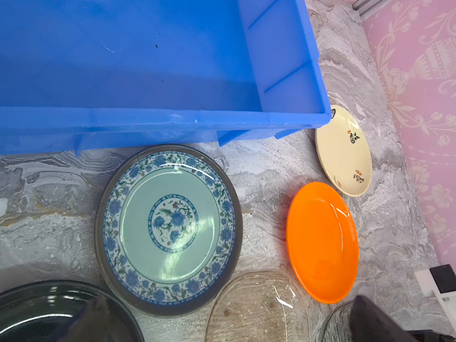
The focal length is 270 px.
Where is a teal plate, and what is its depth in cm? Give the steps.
Position in the image: (169, 219)
Edge pixels: (96, 225), (241, 235)
Span in pixels = sqrt((241 - 96)**2 + (235 - 225)**2) = 145 px
Real span ~ 14.8 cm
Distance = focal length * real span / span in pixels = 270 * 14.8 / 145 = 27.6 cm
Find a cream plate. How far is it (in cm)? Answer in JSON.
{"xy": [342, 142], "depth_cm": 49.2}
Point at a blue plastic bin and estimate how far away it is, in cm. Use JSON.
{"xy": [43, 35], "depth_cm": 24.0}
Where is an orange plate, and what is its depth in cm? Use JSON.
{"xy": [323, 247], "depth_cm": 38.9}
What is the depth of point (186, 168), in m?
0.292
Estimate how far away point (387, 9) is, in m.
0.679
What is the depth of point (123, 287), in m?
0.226
